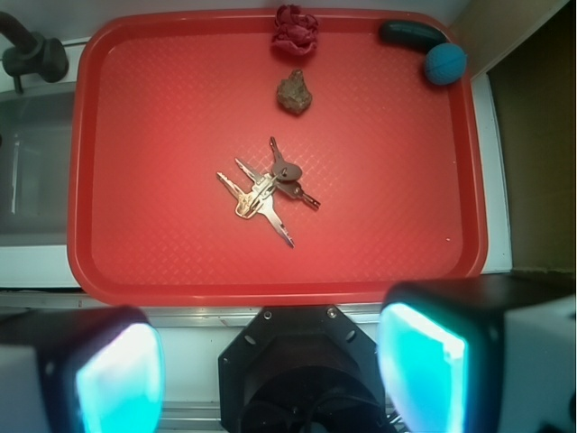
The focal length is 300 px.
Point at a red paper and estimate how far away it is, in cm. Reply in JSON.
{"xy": [296, 29], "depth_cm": 28.3}
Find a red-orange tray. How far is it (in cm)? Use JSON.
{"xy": [162, 216], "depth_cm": 29.7}
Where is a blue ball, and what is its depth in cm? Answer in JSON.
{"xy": [446, 63], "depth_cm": 28.0}
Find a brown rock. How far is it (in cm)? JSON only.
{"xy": [294, 92], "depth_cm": 28.3}
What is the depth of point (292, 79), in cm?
28.3
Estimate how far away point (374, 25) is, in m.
0.31
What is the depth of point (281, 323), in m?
0.28
